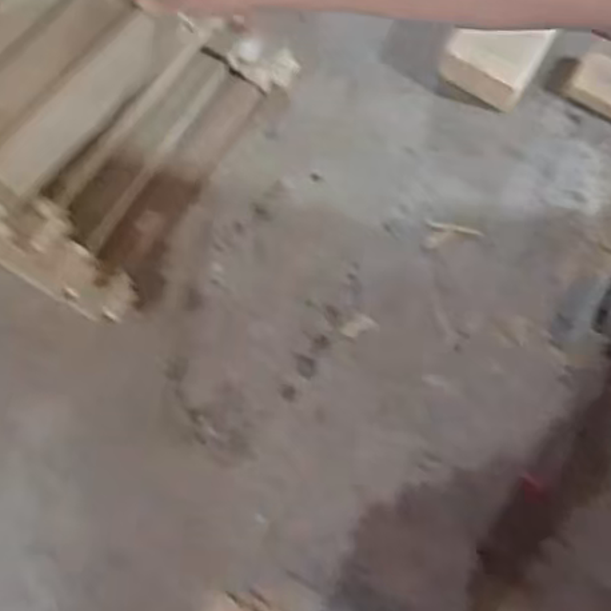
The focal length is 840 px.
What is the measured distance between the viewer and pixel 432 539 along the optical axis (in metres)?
0.690

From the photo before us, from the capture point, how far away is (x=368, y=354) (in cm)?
72.2

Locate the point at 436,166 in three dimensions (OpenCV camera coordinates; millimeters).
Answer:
(123, -132, 766)

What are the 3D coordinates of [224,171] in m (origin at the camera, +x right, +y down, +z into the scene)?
(-0.074, -0.126, 0.764)

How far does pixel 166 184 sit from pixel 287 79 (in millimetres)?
153

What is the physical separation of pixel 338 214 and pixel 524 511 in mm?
293

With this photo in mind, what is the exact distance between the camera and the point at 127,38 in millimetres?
668

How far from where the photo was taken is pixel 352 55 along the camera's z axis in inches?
30.39

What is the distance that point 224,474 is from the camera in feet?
2.316

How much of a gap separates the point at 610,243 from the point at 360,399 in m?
0.262

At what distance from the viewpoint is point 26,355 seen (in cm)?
73.4

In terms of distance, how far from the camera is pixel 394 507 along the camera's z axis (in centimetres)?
69.8

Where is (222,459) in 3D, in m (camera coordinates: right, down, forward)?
(-0.067, 0.121, 0.705)

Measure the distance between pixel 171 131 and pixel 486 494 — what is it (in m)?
0.412

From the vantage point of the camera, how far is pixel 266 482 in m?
0.701

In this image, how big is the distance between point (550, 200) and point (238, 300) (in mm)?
296

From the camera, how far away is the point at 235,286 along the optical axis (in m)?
0.740
